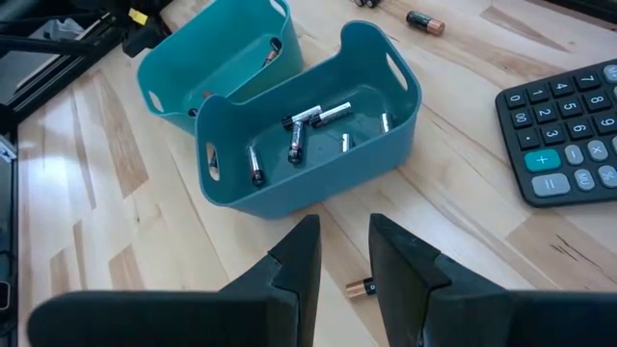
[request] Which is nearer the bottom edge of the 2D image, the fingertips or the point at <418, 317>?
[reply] the point at <418, 317>
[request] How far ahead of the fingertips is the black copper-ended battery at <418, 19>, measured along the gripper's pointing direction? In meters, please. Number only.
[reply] 0.315
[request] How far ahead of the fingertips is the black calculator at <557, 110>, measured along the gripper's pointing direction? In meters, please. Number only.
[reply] 0.164
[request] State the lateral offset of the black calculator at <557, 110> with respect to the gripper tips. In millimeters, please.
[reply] right 192
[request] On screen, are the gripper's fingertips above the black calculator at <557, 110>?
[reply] no
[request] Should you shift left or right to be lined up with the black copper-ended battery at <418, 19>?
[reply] right
